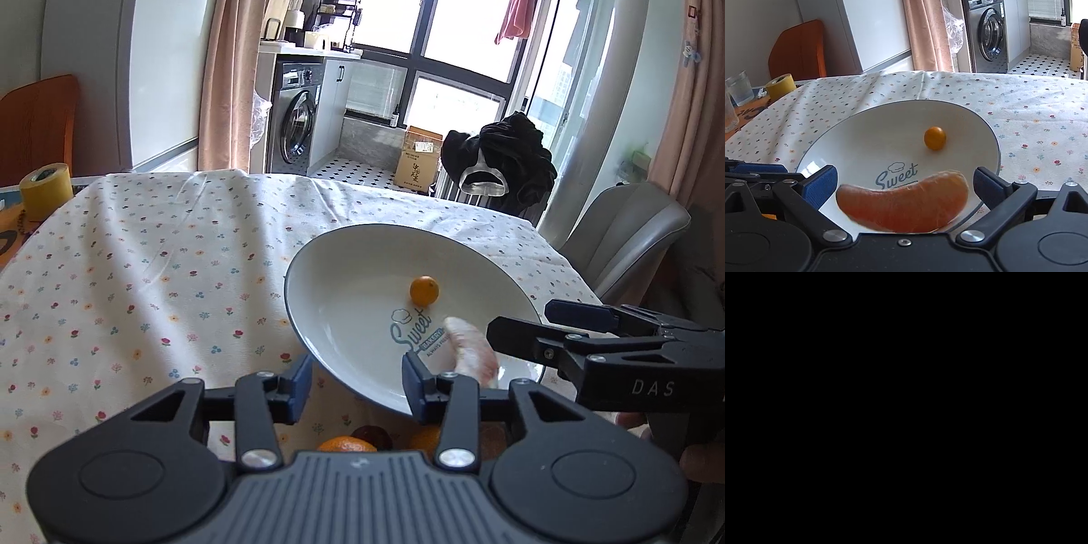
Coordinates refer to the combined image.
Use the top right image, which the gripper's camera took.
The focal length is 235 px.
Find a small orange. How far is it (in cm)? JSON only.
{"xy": [934, 138], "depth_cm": 25.2}
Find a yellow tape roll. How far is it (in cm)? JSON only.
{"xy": [781, 87], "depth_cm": 54.4}
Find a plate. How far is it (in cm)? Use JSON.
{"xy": [866, 131], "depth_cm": 29.6}
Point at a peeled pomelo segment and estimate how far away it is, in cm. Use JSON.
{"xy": [903, 203], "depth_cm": 11.7}
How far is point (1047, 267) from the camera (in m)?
0.038
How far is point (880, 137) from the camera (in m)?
0.292
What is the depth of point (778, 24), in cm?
120.4
